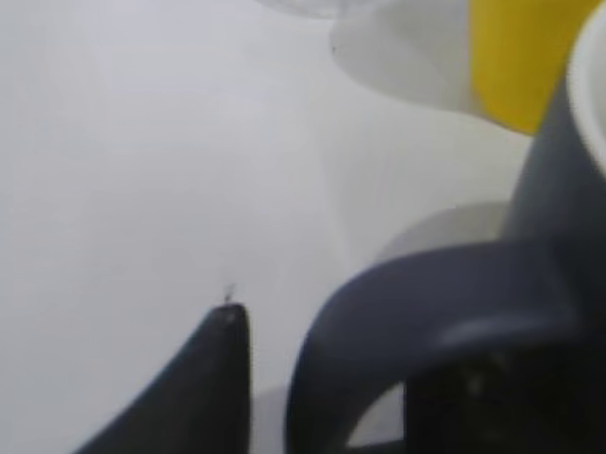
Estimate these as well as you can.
I'd like to know which is nearer the camera: the spot at pixel (71, 330) or the spot at pixel (591, 367).
Options: the spot at pixel (71, 330) | the spot at pixel (591, 367)
the spot at pixel (591, 367)
The spot at pixel (485, 384) further away than the spot at pixel (482, 120)?
Options: No | Yes
No
Give me the direct distance from the spot at pixel (482, 120) to the spot at pixel (336, 172).
Options: 4.6 cm | 8.1 cm | 14.2 cm | 25.1 cm
4.6 cm
How far does the camera sit from the spot at pixel (336, 172)?
Options: 13.4 cm | 20.2 cm | 8.9 cm | 30.6 cm
20.2 cm
Can you tell if the spot at pixel (183, 157) is more than 40 cm away from the camera?
Options: Yes | No
No
From where this photo was taken, how far away is the spot at pixel (34, 95)?
Options: 91.6 cm | 179.5 cm | 46.8 cm | 23.9 cm
23.9 cm
need distance the spot at pixel (183, 157) to the spot at pixel (34, 95)
Options: 11.7 cm | 6.2 cm
6.2 cm
